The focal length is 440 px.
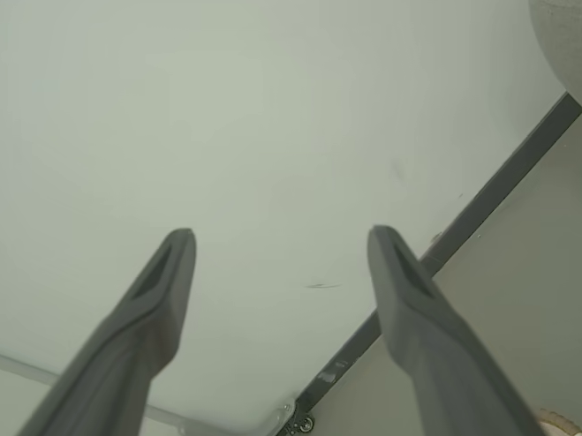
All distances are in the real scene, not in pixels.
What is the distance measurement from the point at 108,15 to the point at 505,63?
0.575m

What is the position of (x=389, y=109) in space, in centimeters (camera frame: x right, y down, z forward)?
(15.0, -16.7, 69.5)

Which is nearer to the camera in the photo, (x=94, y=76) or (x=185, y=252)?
(x=185, y=252)

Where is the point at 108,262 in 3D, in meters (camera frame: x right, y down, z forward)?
(-0.341, 0.083, 0.800)

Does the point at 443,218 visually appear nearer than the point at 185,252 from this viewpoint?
No

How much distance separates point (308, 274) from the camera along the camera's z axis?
2.767 feet

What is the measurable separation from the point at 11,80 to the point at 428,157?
0.657 m

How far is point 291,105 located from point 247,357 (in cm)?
54.8

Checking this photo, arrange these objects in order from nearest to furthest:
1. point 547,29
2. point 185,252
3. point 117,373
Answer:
point 117,373
point 185,252
point 547,29

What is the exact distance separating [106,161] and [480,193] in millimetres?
629

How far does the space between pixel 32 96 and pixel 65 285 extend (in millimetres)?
365

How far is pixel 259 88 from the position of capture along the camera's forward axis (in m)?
0.661

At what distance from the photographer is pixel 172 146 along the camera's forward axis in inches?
27.42

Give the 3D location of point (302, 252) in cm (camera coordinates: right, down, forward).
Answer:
(2.0, 6.4, 81.7)

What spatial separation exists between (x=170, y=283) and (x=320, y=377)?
3.132ft

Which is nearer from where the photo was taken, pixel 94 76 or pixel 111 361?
pixel 111 361

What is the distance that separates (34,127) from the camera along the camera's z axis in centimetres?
66.4

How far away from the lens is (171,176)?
72.3cm

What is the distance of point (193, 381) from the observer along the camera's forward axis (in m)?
0.968

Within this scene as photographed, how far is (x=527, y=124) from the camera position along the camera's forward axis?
727mm

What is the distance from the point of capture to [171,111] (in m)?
0.668

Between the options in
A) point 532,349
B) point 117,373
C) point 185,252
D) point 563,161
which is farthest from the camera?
point 563,161

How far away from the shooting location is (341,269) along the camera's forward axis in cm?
84.2
